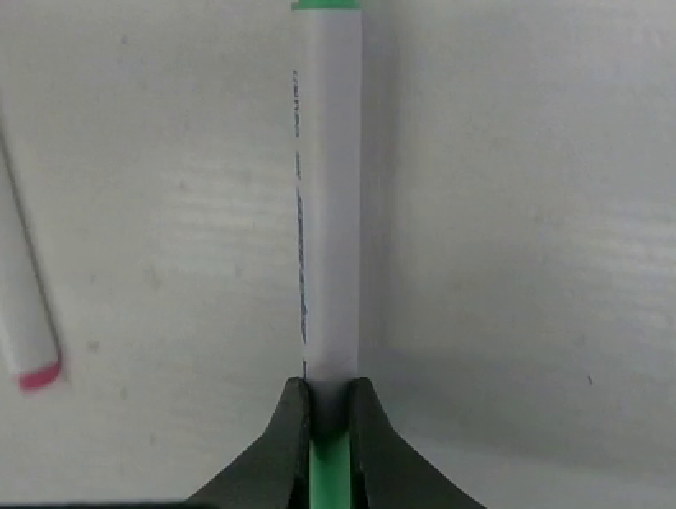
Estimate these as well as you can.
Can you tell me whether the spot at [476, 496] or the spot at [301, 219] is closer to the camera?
the spot at [301, 219]
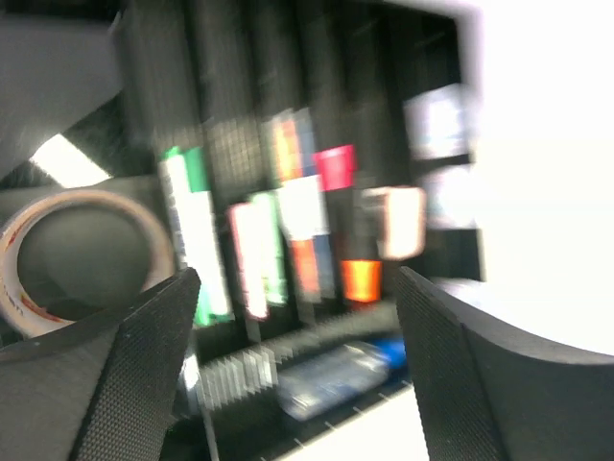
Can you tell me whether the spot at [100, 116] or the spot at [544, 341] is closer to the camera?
the spot at [544, 341]
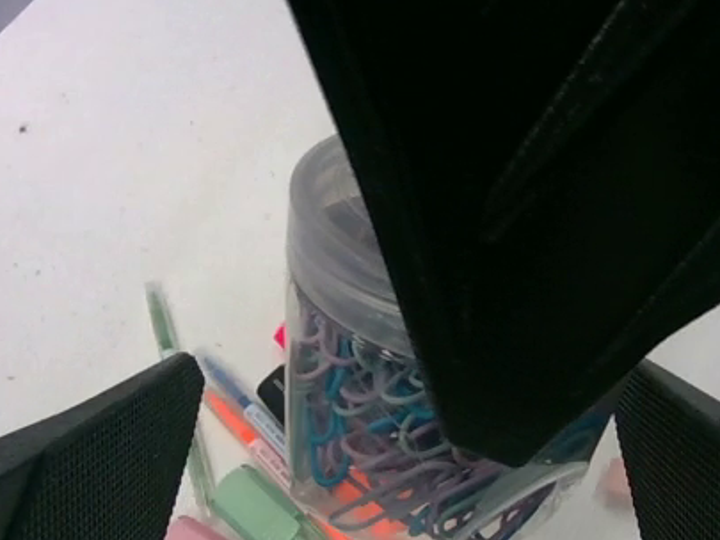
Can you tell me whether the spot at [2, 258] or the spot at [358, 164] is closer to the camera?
the spot at [358, 164]
